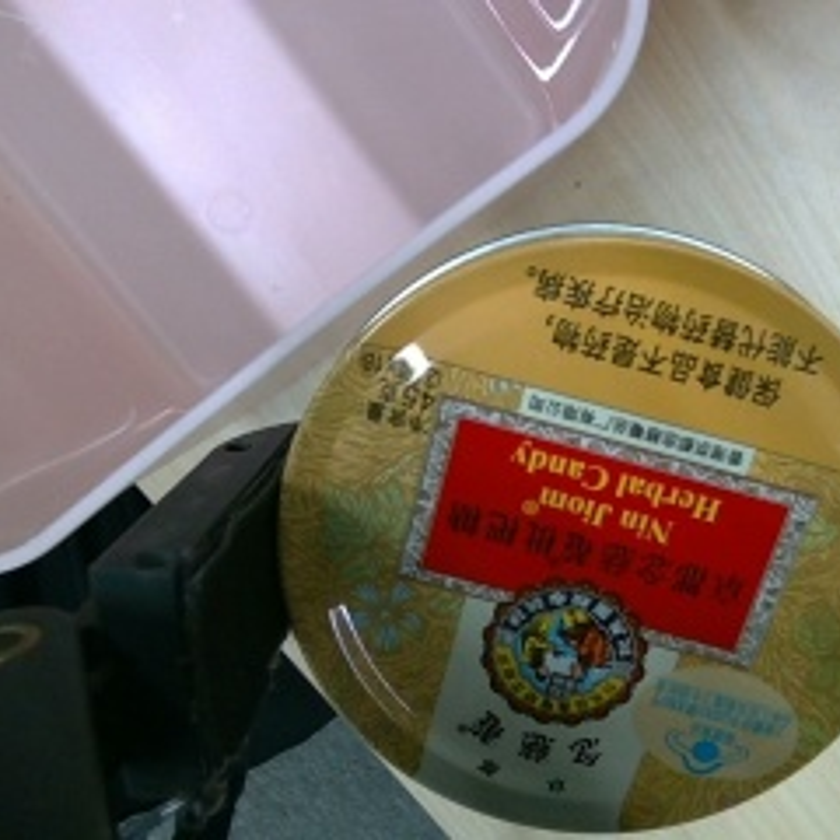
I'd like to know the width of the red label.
0.012 m
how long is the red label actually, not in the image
0.031 m
